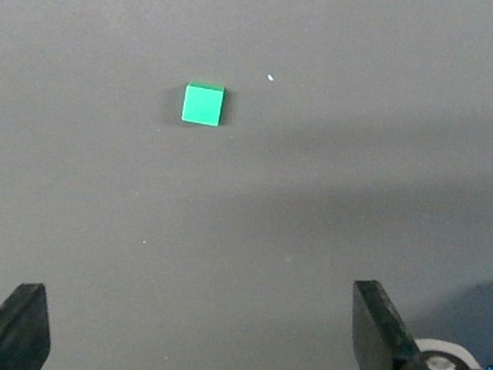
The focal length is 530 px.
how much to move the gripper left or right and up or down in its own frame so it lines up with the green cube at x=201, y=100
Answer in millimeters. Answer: It's 23 millimeters to the left and 49 millimeters up in the gripper's frame.
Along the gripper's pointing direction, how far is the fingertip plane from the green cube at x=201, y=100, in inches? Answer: Approximately 14.1 inches.
